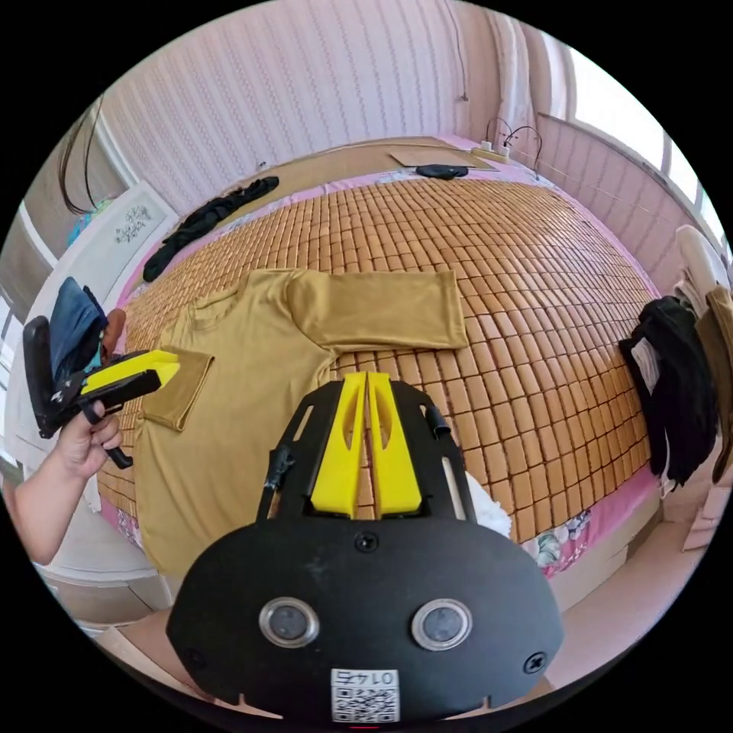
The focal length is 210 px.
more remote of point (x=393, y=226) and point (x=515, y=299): point (x=393, y=226)
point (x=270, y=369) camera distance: 28.6 centimeters
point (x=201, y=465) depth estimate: 24.0 centimeters
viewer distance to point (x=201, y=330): 34.7 centimeters
